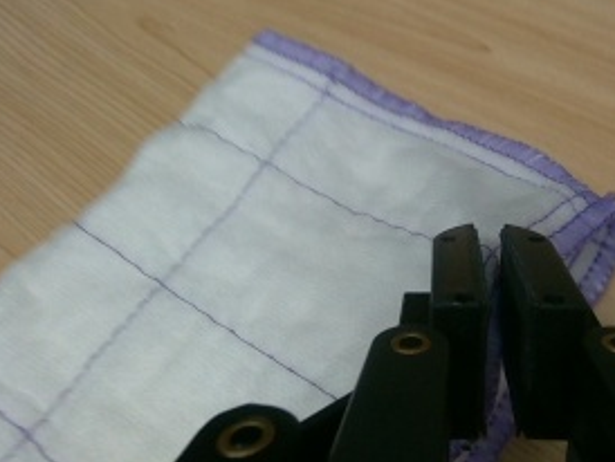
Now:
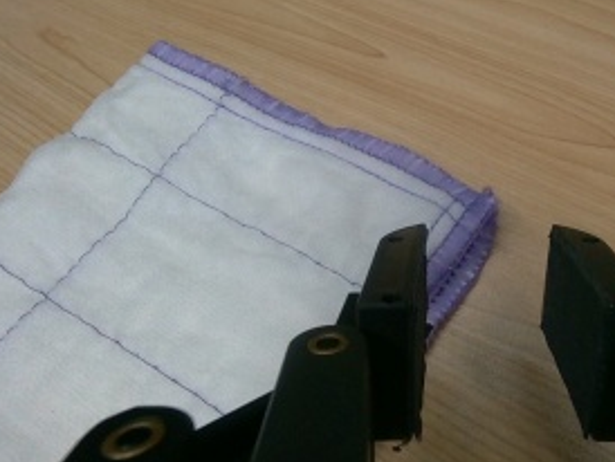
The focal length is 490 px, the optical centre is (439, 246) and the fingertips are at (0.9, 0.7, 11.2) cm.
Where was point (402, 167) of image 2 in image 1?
[521, 160]
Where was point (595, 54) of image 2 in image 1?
out of view
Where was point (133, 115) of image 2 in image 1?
[240, 102]
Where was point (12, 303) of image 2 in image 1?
[130, 290]
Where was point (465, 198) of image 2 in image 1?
[588, 196]
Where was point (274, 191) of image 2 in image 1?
[385, 180]
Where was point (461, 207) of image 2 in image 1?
[584, 202]
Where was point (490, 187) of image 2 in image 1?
out of view
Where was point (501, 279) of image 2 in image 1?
out of view
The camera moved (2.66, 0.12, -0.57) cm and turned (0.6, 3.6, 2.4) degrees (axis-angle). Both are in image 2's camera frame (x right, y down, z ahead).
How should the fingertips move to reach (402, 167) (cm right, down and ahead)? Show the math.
Match in image 1: (521, 160)
Lens distortion: small
Corrected for the turn = (521, 160) rotated by (-0.6, -3.6, -2.4) degrees = (486, 163)
Disparity in x = 486 - 402 = 84 px
Pixels from centre = 486 - 439 = 47 px
Depth = (focal length * move right - pixels from centre * move ahead) / disparity = (490 * 2.66 - 47 * (-0.57)) / 84 = (1303.4 - (-26.79)) / 84 = 1330.19 / 84 = 15.8 cm
Right of the camera = (x - centre x) * depth / focal length = (402 - 439) * 15.8 / 490 = -1.2 cm
Down from the camera = (y - centre y) * depth / focal length = (167 - 246) * 15.8 / 490 = -2.5 cm
From the fingertips = (right, down, depth) - fingertips = (-1.2, -2.5, 15.8) - (0.9, 0.7, 11.2) = (-2.1, -3.2, 4.6) cm
Between the fingers? no
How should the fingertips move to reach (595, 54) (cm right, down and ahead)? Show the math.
Match in image 1: out of view, so can't triangulate
Depth ~ 19.0 cm
Right of the camera = (x - centre x) * depth / focal length = (595 - 439) * 19.0 / 490 = 6.0 cm
Down from the camera = (y - centre y) * depth / focal length = (54 - 246) * 19.0 / 490 = -7.4 cm
From the fingertips = (right, down, depth) - fingertips = (6.0, -7.4, 19.0) - (0.9, 0.7, 11.2) = (5.1, -8.1, 7.8) cm
Between the fingers? no
